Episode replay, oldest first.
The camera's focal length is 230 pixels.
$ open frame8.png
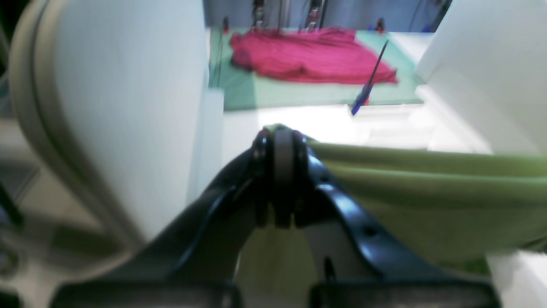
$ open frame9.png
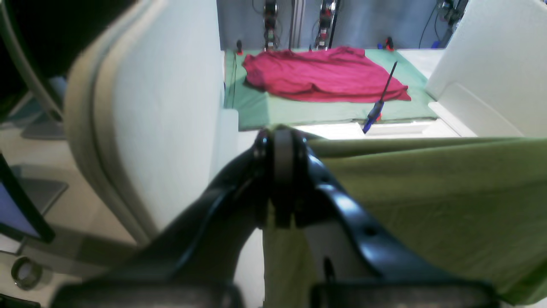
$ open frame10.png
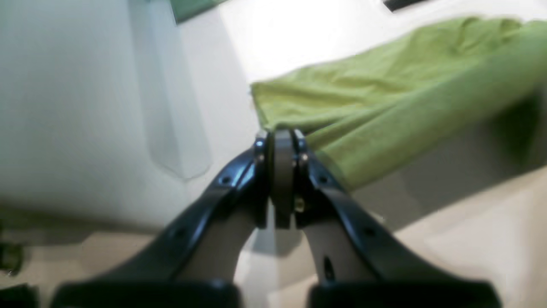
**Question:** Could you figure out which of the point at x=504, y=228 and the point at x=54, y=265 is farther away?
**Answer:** The point at x=54, y=265.

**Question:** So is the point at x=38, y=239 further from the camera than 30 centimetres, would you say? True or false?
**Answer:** True.

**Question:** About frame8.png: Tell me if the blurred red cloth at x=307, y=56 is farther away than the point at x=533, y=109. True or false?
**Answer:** True.

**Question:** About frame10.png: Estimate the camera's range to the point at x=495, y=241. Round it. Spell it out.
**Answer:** Twenty-nine centimetres.

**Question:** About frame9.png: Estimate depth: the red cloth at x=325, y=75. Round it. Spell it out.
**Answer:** One hundred two centimetres.

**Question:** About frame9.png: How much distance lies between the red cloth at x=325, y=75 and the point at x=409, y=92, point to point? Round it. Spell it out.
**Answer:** Thirty-five centimetres.

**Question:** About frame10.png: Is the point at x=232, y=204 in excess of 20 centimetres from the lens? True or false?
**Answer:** False.

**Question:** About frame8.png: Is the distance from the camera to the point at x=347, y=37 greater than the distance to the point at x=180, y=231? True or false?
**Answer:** True.

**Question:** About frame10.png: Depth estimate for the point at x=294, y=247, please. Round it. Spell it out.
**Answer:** Thirty-four centimetres.

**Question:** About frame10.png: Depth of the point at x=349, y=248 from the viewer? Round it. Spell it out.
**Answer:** Six centimetres.

